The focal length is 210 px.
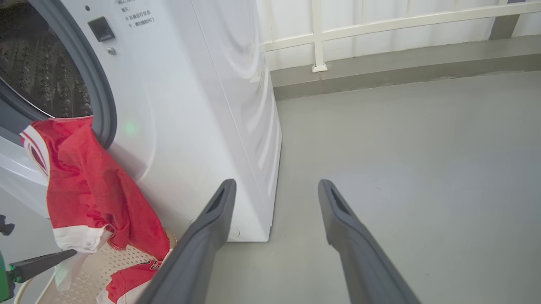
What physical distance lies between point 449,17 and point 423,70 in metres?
0.22

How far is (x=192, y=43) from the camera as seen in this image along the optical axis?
205 millimetres

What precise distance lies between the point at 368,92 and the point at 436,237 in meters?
0.61

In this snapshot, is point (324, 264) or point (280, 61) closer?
point (324, 264)

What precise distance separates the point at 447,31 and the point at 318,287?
1.14 m

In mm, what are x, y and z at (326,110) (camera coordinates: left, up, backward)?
(-216, 154, -795)

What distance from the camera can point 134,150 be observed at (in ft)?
1.03

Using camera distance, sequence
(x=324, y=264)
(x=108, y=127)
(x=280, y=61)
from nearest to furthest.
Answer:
(x=108, y=127) < (x=324, y=264) < (x=280, y=61)

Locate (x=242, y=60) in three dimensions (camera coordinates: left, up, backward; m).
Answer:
(0.046, 0.152, -0.347)

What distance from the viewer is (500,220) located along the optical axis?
14.57 inches

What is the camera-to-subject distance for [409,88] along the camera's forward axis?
78.9 cm

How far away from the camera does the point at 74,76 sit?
46.7cm

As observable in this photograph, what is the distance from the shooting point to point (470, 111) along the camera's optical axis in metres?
0.62

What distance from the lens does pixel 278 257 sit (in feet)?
1.37

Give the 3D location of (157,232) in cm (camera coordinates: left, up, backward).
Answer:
(19.5, -14.4, -35.7)

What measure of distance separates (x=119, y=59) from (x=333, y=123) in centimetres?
63.5

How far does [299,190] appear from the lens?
537 millimetres

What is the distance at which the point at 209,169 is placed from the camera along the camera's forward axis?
299 mm

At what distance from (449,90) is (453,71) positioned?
12.8cm

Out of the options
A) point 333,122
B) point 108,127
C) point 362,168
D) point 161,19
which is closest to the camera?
point 161,19

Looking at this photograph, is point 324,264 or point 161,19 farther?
point 324,264

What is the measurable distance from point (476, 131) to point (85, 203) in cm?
91.6

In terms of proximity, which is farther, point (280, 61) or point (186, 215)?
point (280, 61)
